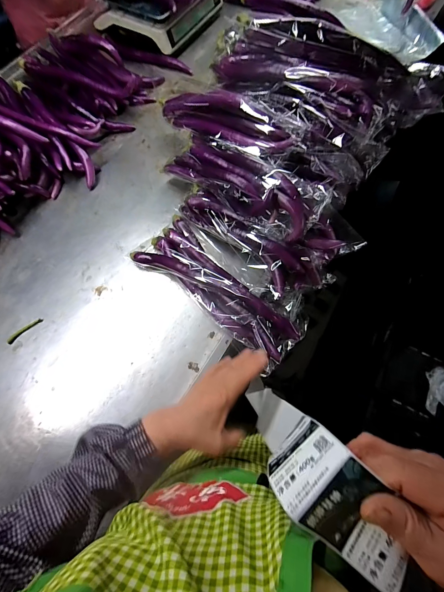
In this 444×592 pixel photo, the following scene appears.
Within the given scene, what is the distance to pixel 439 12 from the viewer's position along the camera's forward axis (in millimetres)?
899

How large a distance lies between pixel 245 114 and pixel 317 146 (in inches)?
6.23

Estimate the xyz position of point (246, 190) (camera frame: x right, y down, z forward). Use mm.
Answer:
(49, -212, 543)

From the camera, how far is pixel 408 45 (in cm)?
81.3

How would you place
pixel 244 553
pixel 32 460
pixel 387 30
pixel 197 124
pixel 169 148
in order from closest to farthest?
pixel 244 553 < pixel 32 460 < pixel 197 124 < pixel 169 148 < pixel 387 30

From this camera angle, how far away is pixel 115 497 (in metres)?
0.317

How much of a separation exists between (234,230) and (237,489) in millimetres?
444

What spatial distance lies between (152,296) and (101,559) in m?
0.456

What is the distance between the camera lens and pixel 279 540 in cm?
19.6

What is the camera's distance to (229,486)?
29.8 centimetres

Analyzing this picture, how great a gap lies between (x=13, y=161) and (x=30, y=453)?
0.630 metres

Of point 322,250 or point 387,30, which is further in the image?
point 387,30

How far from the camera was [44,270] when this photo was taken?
25.21 inches

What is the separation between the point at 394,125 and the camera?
0.599 metres

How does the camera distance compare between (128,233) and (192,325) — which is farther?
(128,233)

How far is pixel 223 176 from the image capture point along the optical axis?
0.562 m

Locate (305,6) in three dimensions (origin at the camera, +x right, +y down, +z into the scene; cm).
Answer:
(25.0, -87.3, 81.3)

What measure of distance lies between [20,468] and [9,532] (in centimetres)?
30.2

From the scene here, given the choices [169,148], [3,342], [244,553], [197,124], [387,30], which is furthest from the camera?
[387,30]

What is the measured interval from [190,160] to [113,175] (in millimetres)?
249

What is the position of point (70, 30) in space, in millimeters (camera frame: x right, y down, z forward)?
(-527, -927, 940)

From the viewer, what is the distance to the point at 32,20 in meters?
1.020

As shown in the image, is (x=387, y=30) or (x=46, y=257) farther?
(x=387, y=30)
